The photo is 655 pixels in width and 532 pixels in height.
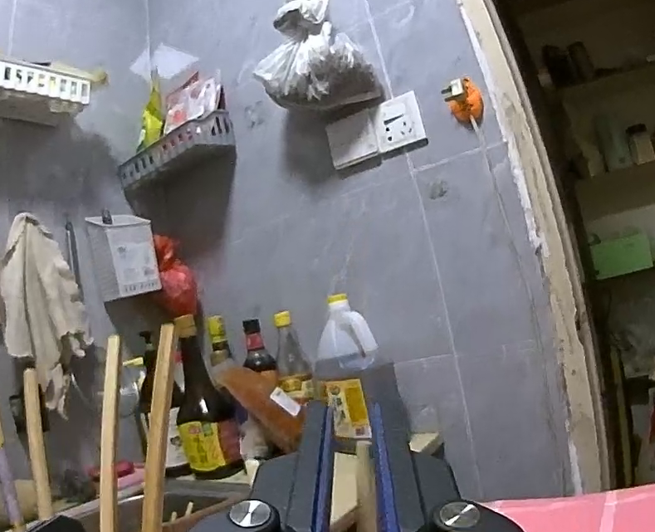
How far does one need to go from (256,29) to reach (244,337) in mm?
625

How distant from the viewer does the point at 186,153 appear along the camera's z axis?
0.933 m

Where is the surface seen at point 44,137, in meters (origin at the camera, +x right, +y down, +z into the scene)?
(-0.557, -0.256, 0.872)

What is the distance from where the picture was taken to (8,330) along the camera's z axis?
2.285ft

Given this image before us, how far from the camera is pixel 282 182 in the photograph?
92.8cm

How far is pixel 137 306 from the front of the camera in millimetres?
976

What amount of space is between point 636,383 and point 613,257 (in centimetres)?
47.5

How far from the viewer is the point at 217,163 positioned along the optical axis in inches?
40.03

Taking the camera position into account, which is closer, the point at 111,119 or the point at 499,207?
the point at 499,207

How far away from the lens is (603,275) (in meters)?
1.619

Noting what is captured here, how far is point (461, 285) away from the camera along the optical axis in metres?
0.758

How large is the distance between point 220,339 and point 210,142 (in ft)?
1.221

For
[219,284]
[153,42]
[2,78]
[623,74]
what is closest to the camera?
[2,78]

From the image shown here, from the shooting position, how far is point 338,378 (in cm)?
76.6

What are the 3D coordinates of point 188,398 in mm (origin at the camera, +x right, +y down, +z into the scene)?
(-227, 213, 785)

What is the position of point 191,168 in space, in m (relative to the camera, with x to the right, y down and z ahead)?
(-0.284, -0.205, 1.028)

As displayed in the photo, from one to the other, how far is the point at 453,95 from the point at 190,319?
54.4 centimetres

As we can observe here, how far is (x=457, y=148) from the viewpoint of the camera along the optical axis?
758mm

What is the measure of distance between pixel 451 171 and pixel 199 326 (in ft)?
1.966

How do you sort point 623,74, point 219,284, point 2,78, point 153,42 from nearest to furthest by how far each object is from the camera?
point 2,78
point 219,284
point 153,42
point 623,74

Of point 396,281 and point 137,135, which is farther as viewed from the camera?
point 137,135

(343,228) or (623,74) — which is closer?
(343,228)

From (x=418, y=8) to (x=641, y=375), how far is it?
153.1cm
